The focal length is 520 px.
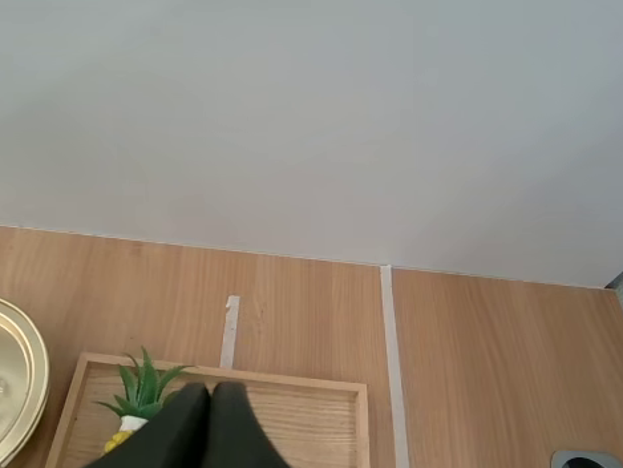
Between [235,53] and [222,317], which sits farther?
[222,317]

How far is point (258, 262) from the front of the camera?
0.559 metres

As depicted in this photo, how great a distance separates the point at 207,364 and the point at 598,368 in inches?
15.61

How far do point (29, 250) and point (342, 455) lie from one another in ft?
1.245

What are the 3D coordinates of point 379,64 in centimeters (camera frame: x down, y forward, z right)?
(-12.4, 39.1, 4.9)

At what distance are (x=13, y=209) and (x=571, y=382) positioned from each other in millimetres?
599

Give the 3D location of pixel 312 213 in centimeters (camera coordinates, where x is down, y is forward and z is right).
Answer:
(-2.0, 51.7, 0.0)

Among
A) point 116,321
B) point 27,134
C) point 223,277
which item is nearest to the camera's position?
point 27,134

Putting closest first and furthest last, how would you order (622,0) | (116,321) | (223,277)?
1. (622,0)
2. (116,321)
3. (223,277)

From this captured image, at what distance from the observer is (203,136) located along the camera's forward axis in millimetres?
442

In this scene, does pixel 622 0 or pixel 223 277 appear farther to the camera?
pixel 223 277

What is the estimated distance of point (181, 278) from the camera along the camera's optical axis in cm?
53.1

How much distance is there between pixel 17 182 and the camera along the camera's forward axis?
486 mm

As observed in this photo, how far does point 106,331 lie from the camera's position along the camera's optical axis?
48.1cm

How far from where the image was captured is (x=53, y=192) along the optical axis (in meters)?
0.496

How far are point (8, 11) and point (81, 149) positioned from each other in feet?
0.423

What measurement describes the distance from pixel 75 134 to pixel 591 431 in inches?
21.61

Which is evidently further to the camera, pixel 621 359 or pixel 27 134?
pixel 621 359

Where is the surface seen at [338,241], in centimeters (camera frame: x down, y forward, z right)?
(0.8, 55.2, 2.7)

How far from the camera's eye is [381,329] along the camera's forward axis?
0.531 m

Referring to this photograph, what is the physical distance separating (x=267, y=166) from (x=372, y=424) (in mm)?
253

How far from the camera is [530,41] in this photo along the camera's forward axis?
14.91 inches

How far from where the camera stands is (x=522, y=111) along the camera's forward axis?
0.423 metres
